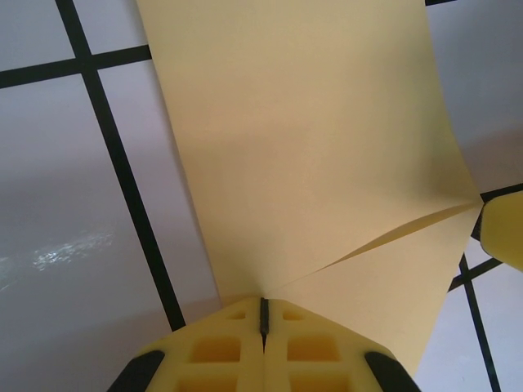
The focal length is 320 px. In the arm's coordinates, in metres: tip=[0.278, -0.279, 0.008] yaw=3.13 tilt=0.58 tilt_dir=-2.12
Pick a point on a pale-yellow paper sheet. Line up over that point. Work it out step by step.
Pale-yellow paper sheet: at (337, 200)
Where the gripper would land: (262, 313)
Error right in the picture ≈ 0.025 m
Error up in the picture ≈ 0.033 m
Picture right, in the arm's axes = (cos(yaw), sin(yaw)) = (cos(3.13), sin(3.13)) = (-1.000, 0.012)
Picture up, in the arm's axes = (-sin(yaw), cos(yaw)) = (-0.012, -1.000)
Move = error right * picture right + error up * picture up = 0.025 * (-1.000, 0.012) + 0.033 * (-0.012, -1.000) = (-0.025, -0.033) m
Target = tip + move = (0.278, -0.279) + (-0.025, -0.033) = (0.253, -0.312) m
Distance to move = sqrt((-0.025)^2 + (-0.033)^2) = 0.041 m
Lined up before the move (within 0.02 m)? 0.041 >= 0.02, so no
